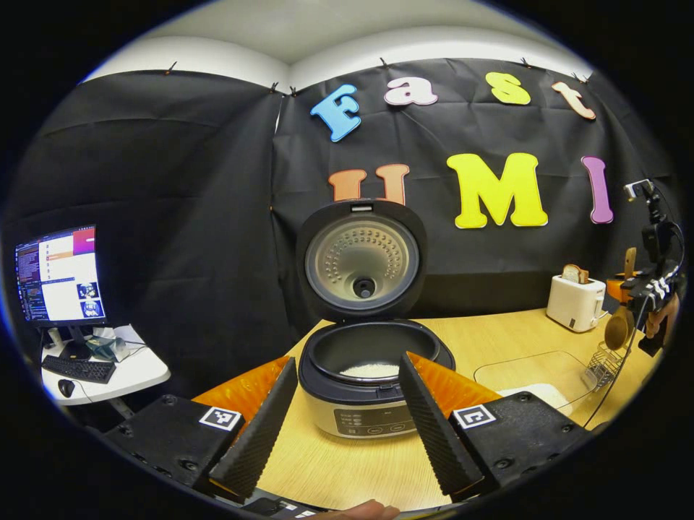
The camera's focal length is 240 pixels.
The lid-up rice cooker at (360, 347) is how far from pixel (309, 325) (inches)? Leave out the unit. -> 24.3
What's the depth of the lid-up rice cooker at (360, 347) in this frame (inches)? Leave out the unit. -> 14.5
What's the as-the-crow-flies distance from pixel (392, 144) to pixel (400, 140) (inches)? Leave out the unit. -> 1.4
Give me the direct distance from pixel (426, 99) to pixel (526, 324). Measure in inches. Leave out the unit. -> 38.1
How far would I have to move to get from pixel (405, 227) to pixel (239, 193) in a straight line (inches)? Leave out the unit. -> 29.5
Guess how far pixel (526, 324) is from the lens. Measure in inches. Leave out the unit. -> 20.4
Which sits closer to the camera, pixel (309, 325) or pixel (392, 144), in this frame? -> pixel (392, 144)
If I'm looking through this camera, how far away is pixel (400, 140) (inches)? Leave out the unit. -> 28.5
